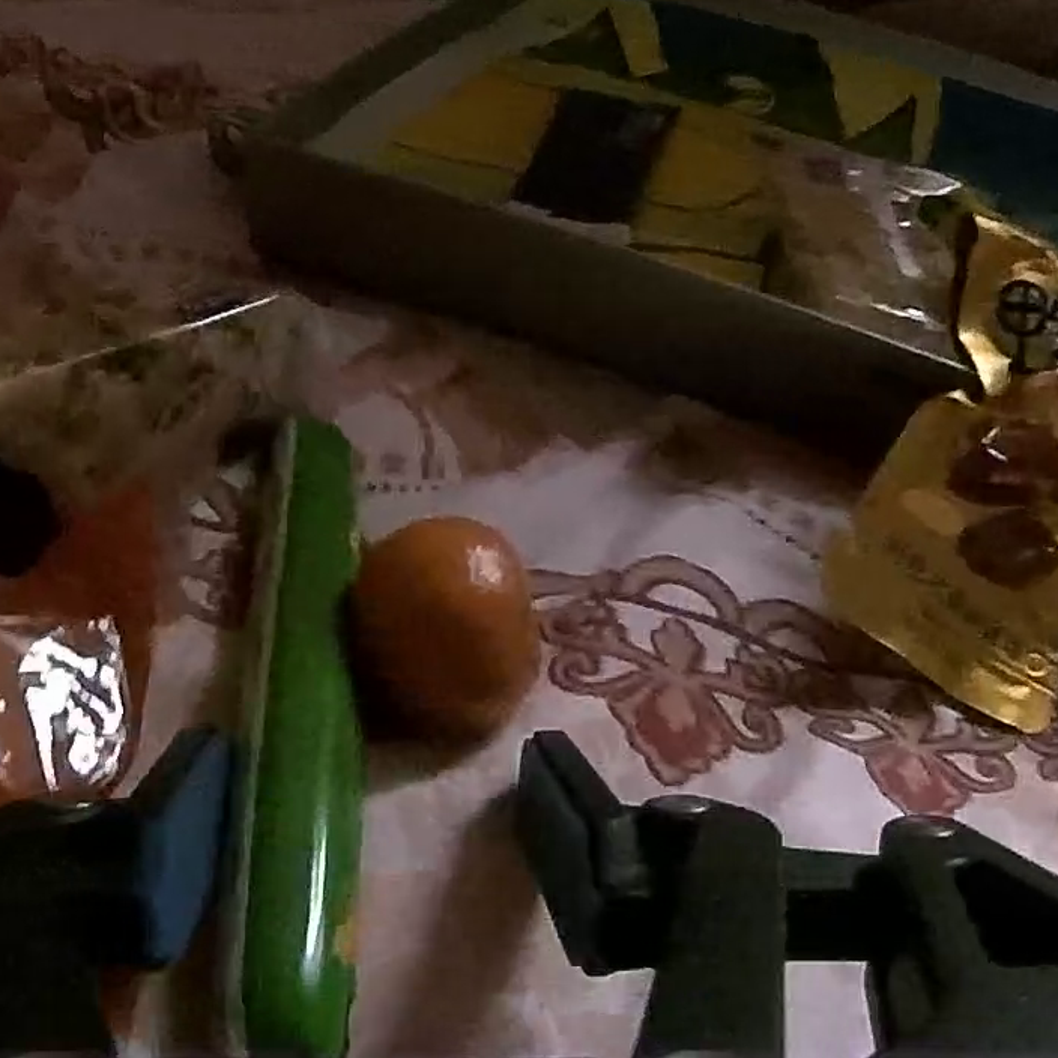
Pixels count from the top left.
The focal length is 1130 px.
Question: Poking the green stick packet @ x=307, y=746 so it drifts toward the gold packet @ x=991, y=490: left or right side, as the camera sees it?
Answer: left

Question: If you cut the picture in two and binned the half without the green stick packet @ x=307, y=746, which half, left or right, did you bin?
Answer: right

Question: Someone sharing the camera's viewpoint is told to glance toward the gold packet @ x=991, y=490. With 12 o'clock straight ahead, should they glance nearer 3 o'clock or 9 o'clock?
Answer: 3 o'clock

